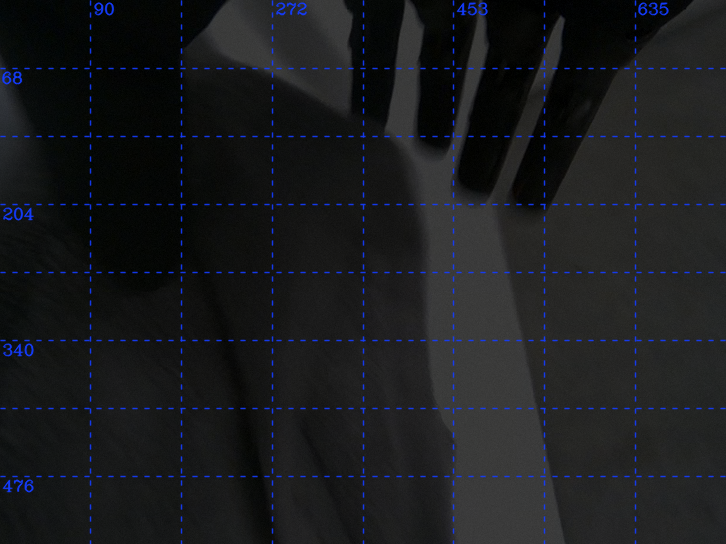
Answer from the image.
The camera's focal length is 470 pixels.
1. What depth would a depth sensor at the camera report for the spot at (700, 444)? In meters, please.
approx. 0.514 m
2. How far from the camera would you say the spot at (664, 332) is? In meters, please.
approx. 0.574 m
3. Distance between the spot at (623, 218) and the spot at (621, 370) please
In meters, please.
approx. 0.217 m
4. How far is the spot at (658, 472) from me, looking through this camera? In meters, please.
approx. 0.525 m
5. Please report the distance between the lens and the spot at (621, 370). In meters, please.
approx. 0.584 m
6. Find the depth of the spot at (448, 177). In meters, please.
approx. 0.571 m
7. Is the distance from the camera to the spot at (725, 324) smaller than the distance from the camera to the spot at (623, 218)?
yes
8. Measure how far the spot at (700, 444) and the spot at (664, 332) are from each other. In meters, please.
approx. 0.131 m
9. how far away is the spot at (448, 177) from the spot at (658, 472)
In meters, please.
approx. 0.418 m
